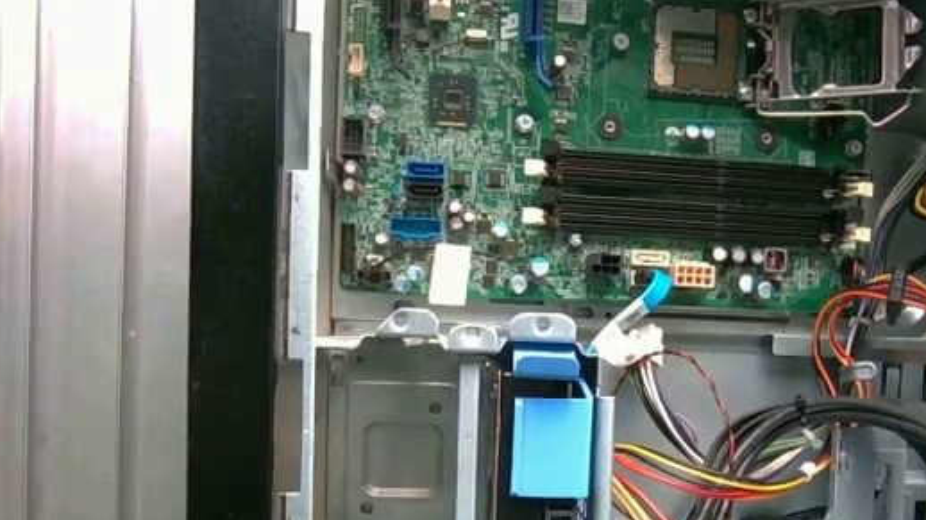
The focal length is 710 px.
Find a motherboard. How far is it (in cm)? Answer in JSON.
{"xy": [585, 109], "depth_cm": 32.2}
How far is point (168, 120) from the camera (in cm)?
32.1
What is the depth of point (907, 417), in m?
0.271
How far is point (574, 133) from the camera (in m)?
0.321
